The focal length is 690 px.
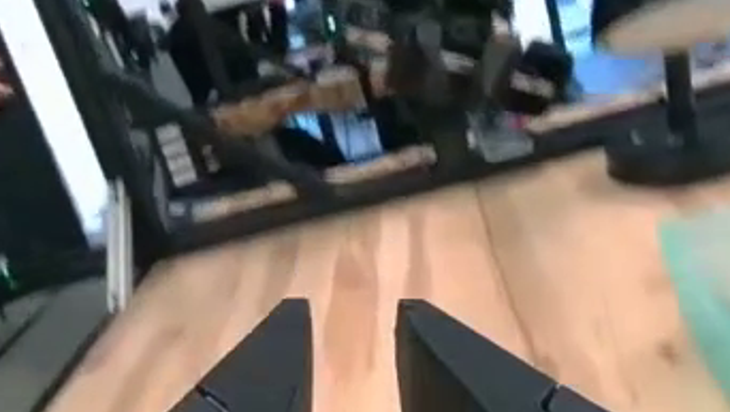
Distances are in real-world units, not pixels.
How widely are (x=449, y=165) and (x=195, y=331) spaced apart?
0.331 meters

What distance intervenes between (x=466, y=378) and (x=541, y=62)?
0.518 m

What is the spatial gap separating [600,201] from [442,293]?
0.180m

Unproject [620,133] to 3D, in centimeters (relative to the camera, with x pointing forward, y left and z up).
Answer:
(67.7, -23.8, 6.8)

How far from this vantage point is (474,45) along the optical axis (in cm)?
54.5

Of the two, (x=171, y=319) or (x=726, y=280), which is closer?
(x=726, y=280)

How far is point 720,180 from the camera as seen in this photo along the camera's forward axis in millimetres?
585

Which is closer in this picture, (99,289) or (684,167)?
(684,167)

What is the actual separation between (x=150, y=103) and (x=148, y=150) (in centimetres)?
5.2

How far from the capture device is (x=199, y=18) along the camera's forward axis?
3.452ft

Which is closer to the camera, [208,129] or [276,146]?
[208,129]

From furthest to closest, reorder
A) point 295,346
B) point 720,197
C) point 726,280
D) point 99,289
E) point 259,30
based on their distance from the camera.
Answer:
point 259,30 → point 99,289 → point 720,197 → point 726,280 → point 295,346

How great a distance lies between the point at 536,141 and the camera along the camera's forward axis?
29.59 inches

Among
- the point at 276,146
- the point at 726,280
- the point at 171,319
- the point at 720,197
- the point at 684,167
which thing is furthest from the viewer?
the point at 276,146

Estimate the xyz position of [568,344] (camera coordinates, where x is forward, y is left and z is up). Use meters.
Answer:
(0.429, -0.122, -0.084)

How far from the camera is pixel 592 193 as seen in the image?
25.06 inches

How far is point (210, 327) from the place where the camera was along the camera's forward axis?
595 millimetres

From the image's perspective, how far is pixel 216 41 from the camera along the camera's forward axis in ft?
3.476

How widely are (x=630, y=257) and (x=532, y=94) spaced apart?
0.152 meters

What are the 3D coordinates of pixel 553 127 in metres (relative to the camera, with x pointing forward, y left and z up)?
(0.768, -0.200, 0.084)

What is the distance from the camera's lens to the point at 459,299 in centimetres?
51.8

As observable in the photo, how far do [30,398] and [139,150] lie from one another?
279 mm

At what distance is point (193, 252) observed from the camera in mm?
802
